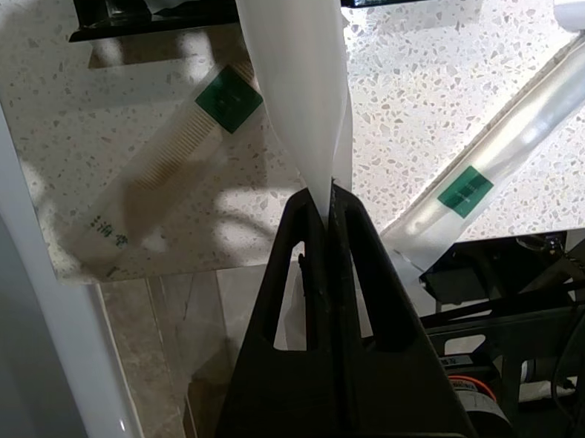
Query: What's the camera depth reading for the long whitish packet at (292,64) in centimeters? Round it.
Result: 11 cm.
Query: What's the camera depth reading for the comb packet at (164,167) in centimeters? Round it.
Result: 29 cm.
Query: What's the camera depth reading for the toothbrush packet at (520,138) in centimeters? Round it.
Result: 28 cm.
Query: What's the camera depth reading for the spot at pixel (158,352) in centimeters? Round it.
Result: 65 cm.
